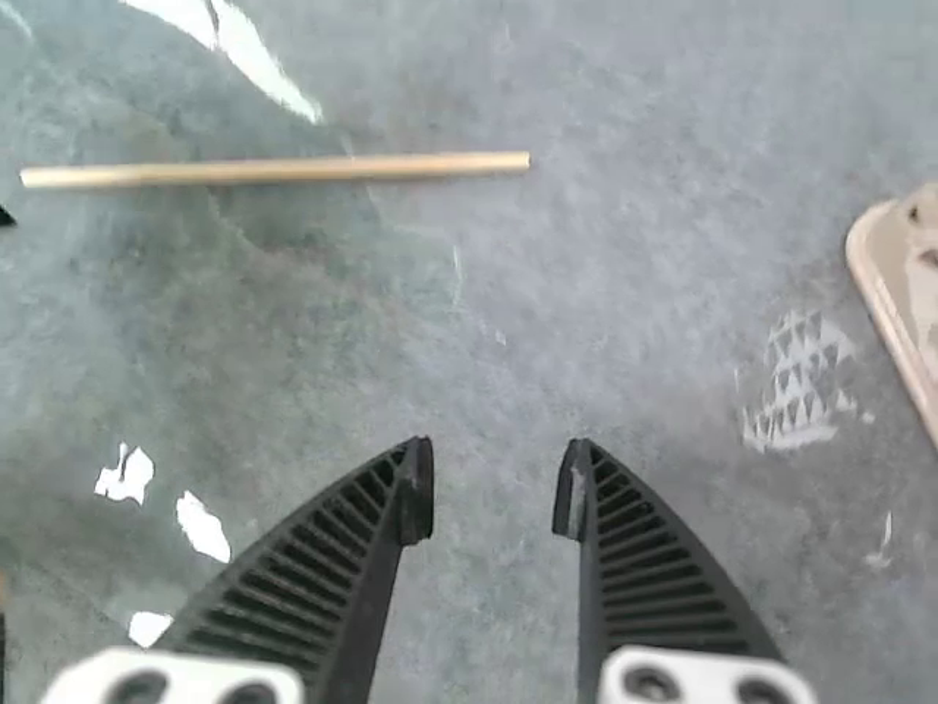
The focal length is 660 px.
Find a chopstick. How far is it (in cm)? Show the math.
Pixel: (280, 172)
Opposite edges: (21, 179), (529, 162)
Size in the image = √((529 − 21)² + (179 − 162)²) = 508 px
Real size ≈ 19.9 cm
Distance = focal length × real size / size in the image = 660 × 19.9 / 508 = 25.9 cm
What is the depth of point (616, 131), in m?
0.265
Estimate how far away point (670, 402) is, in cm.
24.2
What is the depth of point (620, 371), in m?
0.244
